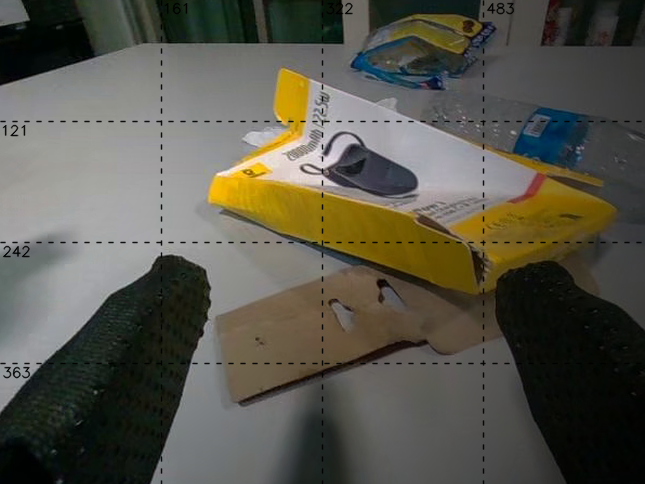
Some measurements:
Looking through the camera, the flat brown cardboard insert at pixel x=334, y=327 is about 7.0 in away.
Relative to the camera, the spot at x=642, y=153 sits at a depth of 8.3 in.
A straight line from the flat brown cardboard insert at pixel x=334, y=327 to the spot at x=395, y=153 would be 4.5 in long.
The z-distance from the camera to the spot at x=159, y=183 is 12.2 in.
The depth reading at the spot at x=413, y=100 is 16.3 in.
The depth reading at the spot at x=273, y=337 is 6.9 in.
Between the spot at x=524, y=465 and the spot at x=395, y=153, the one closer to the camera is the spot at x=524, y=465.
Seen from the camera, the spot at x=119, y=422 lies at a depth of 2.4 in.
